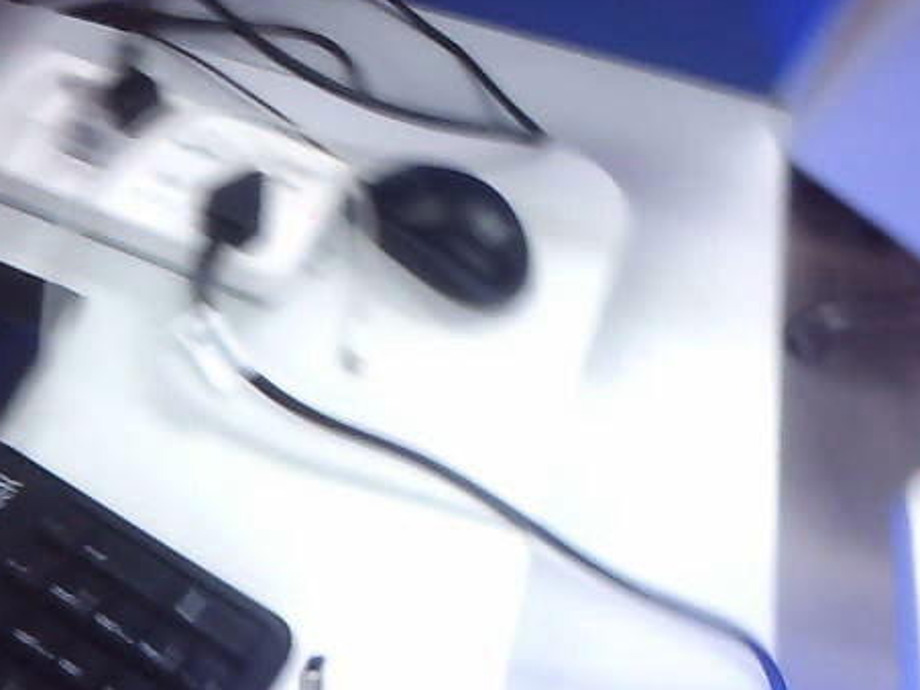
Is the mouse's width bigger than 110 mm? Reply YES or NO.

NO

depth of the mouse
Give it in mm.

I'd say 472 mm.

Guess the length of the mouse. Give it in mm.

101 mm end to end.

